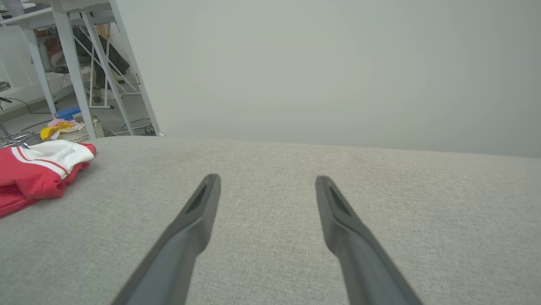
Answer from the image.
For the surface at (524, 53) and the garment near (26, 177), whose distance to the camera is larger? The surface at (524, 53).
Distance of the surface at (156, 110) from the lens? ~82.8 centimeters.
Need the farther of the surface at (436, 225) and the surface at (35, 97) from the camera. The surface at (35, 97).
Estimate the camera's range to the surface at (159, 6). ~63.0 centimeters.
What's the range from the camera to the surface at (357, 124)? ~62.8 centimeters.
